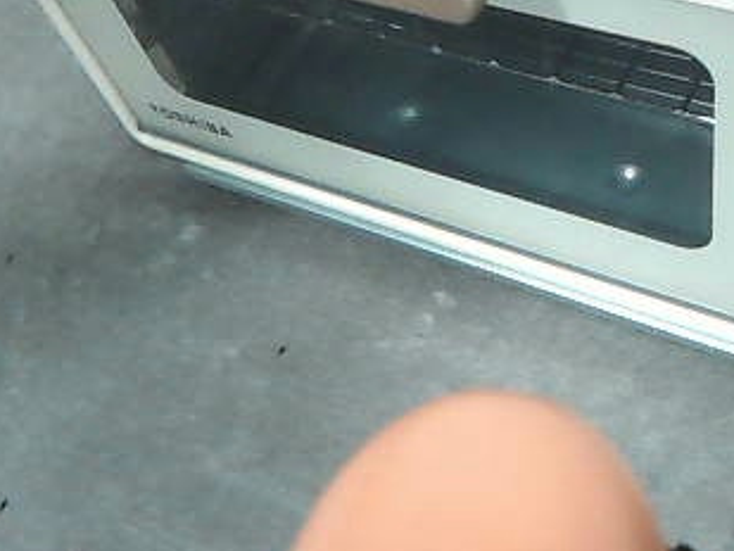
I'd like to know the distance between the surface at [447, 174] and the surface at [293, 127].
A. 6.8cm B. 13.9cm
A

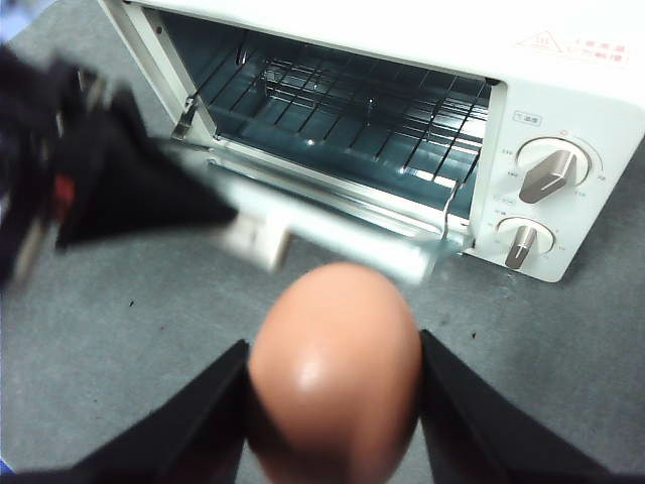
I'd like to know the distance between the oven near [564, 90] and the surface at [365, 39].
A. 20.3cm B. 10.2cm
B

